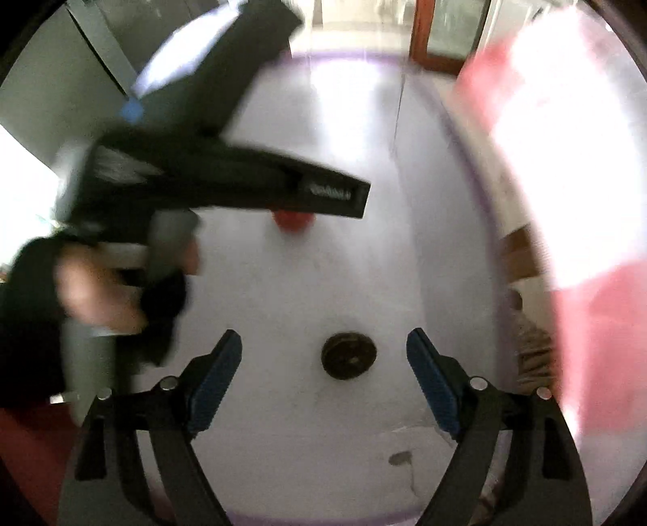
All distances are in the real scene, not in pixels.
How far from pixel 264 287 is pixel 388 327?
4.77 inches

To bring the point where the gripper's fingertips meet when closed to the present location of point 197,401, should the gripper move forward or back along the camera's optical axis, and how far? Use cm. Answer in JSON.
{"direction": "back", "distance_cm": 6.8}

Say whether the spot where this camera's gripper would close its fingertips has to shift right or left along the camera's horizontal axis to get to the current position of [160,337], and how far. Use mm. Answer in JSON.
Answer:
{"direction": "left", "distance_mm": 77}

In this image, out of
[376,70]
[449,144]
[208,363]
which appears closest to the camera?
[208,363]

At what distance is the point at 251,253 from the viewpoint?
0.241 metres

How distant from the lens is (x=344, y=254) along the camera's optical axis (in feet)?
0.770

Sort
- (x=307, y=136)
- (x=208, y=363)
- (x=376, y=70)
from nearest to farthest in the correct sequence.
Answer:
(x=208, y=363) < (x=376, y=70) < (x=307, y=136)

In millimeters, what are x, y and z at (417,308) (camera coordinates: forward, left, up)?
(216, -85, -36)

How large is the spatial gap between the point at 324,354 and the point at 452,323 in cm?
10.7

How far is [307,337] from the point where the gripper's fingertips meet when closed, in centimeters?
9.2

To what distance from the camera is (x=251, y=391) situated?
0.668 feet

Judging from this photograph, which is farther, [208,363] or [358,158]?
[358,158]

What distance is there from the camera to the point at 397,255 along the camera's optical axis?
23.0cm

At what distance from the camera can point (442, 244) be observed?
183 millimetres

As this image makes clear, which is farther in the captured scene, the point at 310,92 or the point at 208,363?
the point at 310,92

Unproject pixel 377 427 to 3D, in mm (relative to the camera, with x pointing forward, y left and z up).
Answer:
(187, -46, -143)

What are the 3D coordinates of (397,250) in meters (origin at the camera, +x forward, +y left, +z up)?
(0.231, -0.069, 0.018)

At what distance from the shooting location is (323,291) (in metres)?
0.227

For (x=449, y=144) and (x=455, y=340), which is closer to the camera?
(x=449, y=144)

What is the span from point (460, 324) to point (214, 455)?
26.0cm

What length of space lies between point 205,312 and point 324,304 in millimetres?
120

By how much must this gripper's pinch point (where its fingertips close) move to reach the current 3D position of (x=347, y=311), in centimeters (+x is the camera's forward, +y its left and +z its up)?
(9.1, -1.9, -0.1)

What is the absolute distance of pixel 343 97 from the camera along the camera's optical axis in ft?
0.645

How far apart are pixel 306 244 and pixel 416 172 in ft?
0.415

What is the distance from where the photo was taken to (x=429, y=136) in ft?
0.537

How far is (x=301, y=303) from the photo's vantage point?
0.740ft

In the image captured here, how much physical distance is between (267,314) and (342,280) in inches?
3.03
